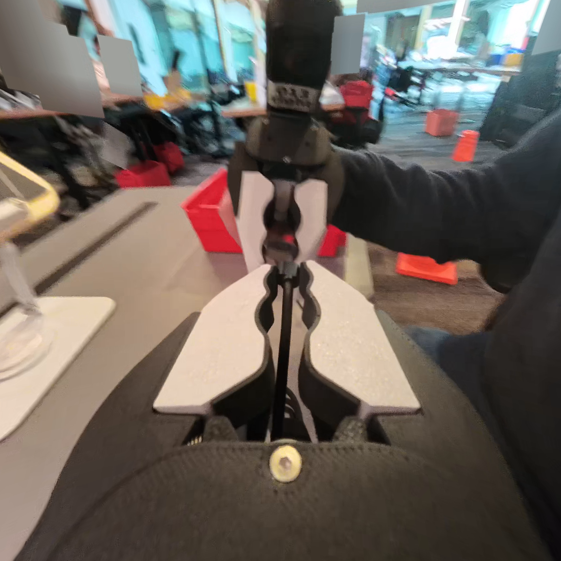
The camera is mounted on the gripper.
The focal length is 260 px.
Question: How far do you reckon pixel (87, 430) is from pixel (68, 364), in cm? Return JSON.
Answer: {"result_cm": 37.8}

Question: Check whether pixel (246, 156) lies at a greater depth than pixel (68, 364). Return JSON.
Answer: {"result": false}

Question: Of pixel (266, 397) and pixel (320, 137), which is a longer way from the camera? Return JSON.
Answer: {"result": "pixel (320, 137)"}

